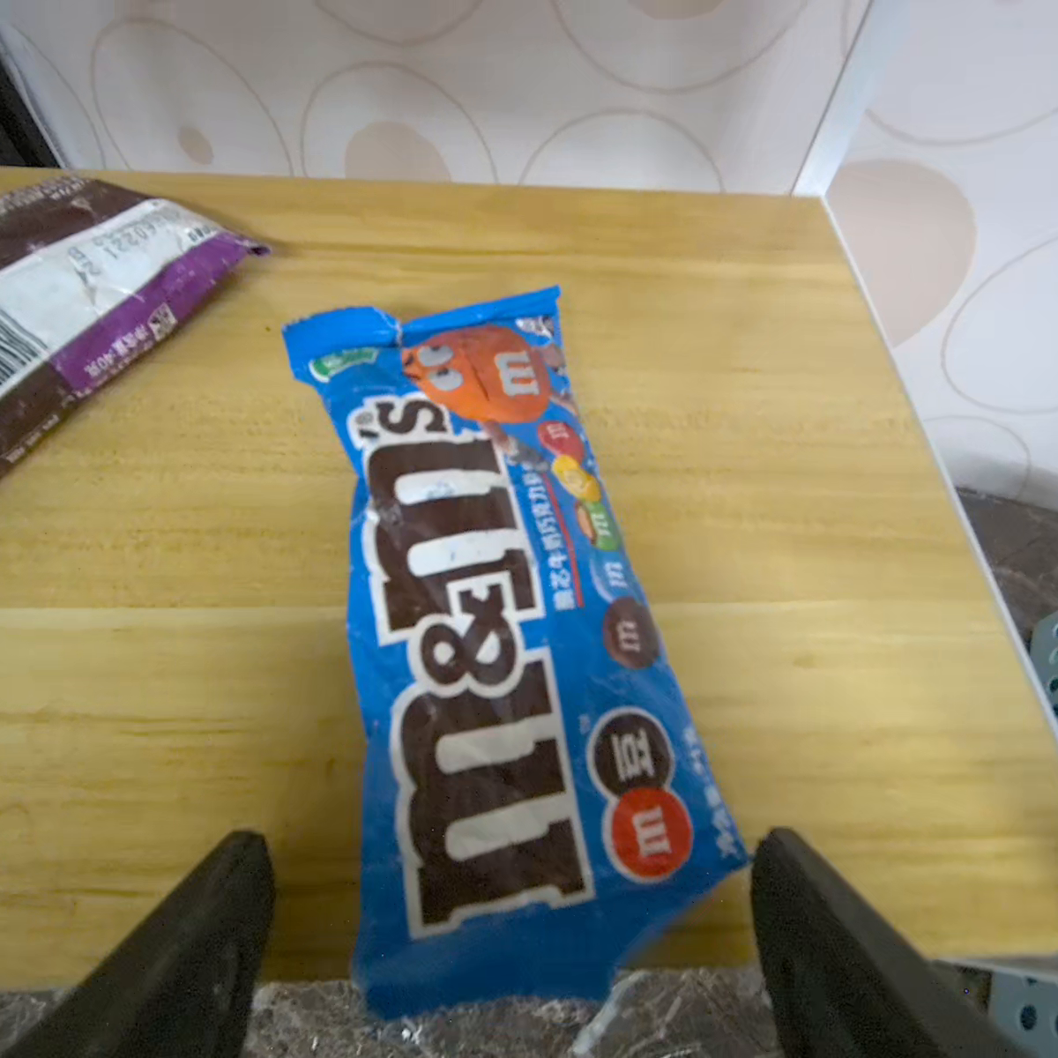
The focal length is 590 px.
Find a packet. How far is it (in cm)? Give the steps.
Position in the image: (471, 490)
Endpoints: (485, 304), (557, 996)
Apparent size = sqrt((557 - 485)^2 + (996 - 304)^2) = 696 px
Physical size: about 13.0 cm
Depth = focal length * physical size / apparent size = 590 * 13.0 / 696 = 11.0 cm
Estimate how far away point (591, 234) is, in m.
0.177
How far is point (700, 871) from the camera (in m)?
0.085
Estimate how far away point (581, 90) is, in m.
0.251
